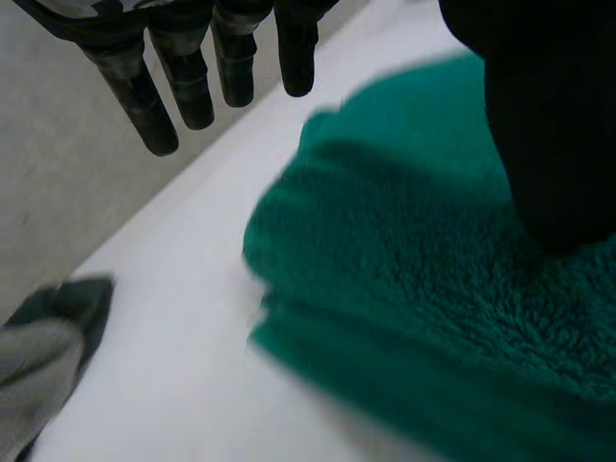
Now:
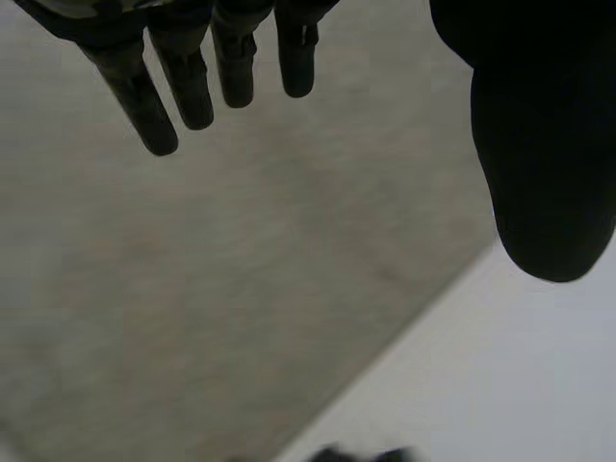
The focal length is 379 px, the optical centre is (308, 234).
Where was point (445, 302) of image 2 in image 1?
[228, 140]
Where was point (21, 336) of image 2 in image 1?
out of view
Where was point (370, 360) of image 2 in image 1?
[152, 203]
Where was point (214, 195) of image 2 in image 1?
out of view
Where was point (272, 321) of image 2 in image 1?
[24, 163]
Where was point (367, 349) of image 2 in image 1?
[153, 194]
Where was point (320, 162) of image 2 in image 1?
out of view
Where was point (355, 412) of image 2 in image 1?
[117, 249]
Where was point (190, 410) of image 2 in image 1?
out of view
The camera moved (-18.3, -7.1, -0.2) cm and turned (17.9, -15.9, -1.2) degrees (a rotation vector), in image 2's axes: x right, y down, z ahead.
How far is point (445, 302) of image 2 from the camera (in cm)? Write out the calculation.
Match in image 1: (228, 140)
Lens distortion: small
Without the rotation = (228, 140) rotated by (-17.9, 15.9, 1.2) degrees = (337, 261)
Parallax in x = 337 - 445 = -108 px
Pixels from centre = 337 - 308 = 29 px
Depth = (focal length * move right - pixels from centre * move ahead) / parallax = (379 * (-18.3) - 29 * (-0.2)) / (-108) = (-6935.7 - (-5.8)) / (-108) = -6929.9 / (-108) = 64.2 cm
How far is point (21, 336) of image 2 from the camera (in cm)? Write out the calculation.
Match in image 1: out of view, so can't triangulate
Depth by eye: about 53.7 cm
